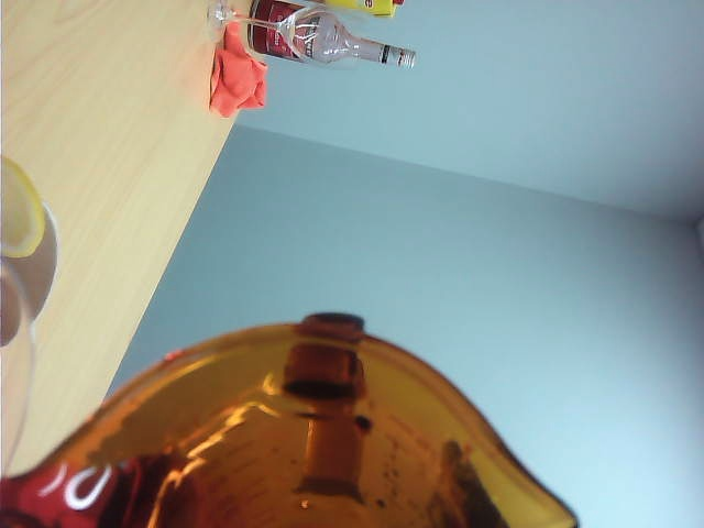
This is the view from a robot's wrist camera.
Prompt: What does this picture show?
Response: A sideways view of a light wooden table with a clear bottle, a stemmed glass, an orange-red cloth and a lemon slice, with a translucent amber object close to the camera and a plain pale-blue wall behind.

Prompt: How far into the scene is the spot at pixel (296, 417), counting from the camera? Use a full sentence.
Response: The distance between the camera and the spot at pixel (296, 417) comes out to 0.085 metres.

Prompt: If you stretched a string from the spot at pixel (226, 189) straight to the cup @ (308, 440), how long would it be? Use a full sentence.
Response: A straight line from the spot at pixel (226, 189) to the cup @ (308, 440) would be 2.317 metres long.

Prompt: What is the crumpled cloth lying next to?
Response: It is next to the stemmed glass and the clear bottle on the table.

